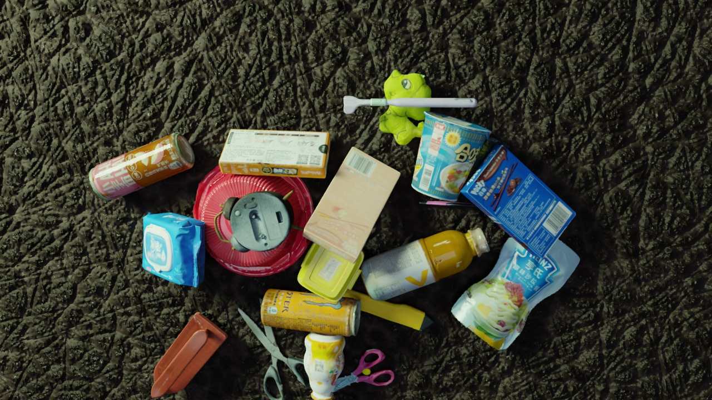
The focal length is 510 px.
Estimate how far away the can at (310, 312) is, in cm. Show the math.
Edges: (260, 306), (360, 319)
Actual size: about 15.3 cm
Size in the image = sqrt((360 - 260)^2 + (319 - 306)^2) = 101 px
Depth = focal length * actual size / size in the image = 510 * 15.3 / 101 = 77.3 cm
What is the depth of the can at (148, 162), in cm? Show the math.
Edges: (91, 186), (191, 146)
Actual size: about 16.3 cm
Size in the image = sqrt((191 - 91)^2 + (186 - 146)^2) = 108 px
Depth = focal length * actual size / size in the image = 510 * 16.3 / 108 = 77.0 cm
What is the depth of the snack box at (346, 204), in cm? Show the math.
Edges: (376, 159), (326, 249)
Actual size: about 14.8 cm
Size in the image = sqrt((376 - 326)^2 + (249 - 159)^2) = 103 px
Depth = focal length * actual size / size in the image = 510 * 14.8 / 103 = 73.3 cm
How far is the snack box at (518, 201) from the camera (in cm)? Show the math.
Edges: (480, 166), (558, 237)
Actual size: about 15.1 cm
Size in the image = sqrt((558 - 480)^2 + (237 - 166)^2) = 105 px
Depth = focal length * actual size / size in the image = 510 * 15.1 / 105 = 73.3 cm
